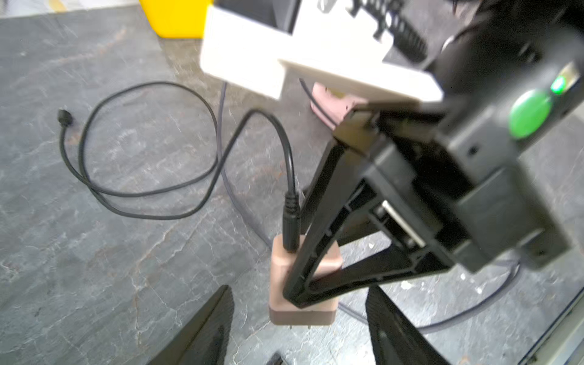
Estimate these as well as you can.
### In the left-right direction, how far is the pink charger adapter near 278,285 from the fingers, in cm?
For the pink charger adapter near 278,285: 1.1 cm left.

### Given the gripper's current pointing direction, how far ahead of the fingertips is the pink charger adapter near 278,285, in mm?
The pink charger adapter near 278,285: 15 mm.

